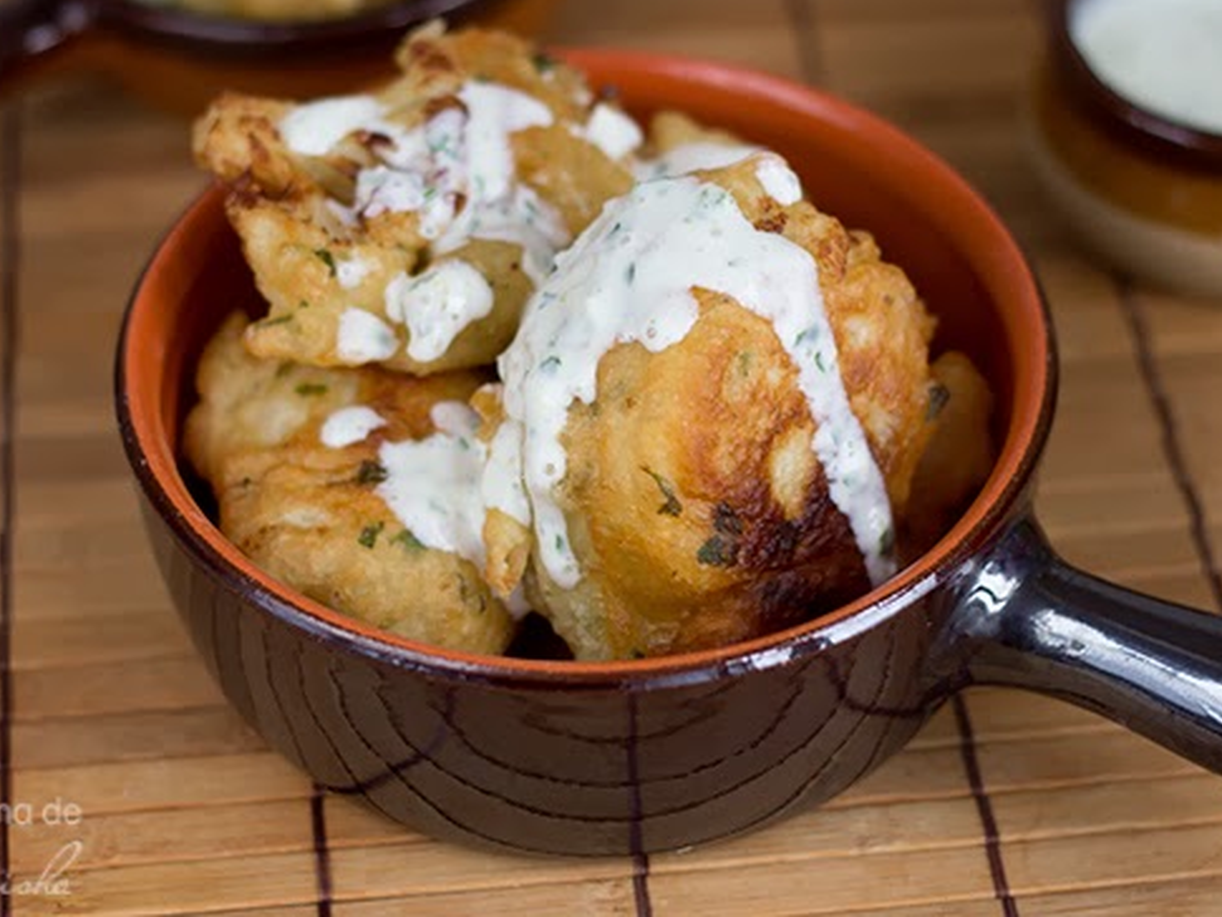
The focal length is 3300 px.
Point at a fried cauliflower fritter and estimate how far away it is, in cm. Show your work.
Position in the image: (726, 459)
Edge pixels: (570, 646), (888, 268)
Apparent span = sqrt((888 - 570)**2 + (646 - 268)**2) = 494 px
True span ~ 6.3 cm
Distance = focal length * true span / apparent span = 3300 * 6.3 / 494 = 42.1 cm
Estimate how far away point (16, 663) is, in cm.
48.1
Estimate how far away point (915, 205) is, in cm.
47.4
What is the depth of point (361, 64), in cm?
54.0
